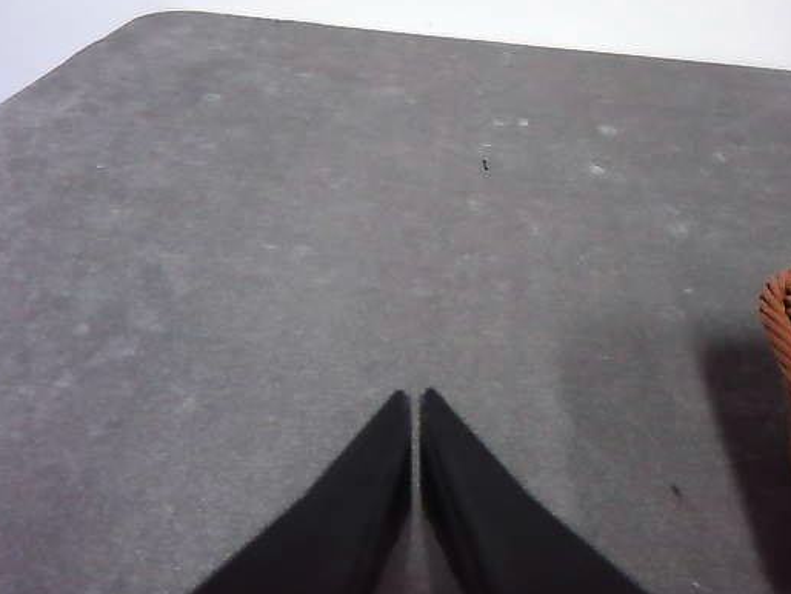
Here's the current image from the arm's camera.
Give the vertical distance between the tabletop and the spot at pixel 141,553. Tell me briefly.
Relative to the tabletop, the height of the spot at pixel 141,553 is 0.0 centimeters.
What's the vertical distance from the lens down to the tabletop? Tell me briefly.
The lens's height over the tabletop is 21.4 centimeters.
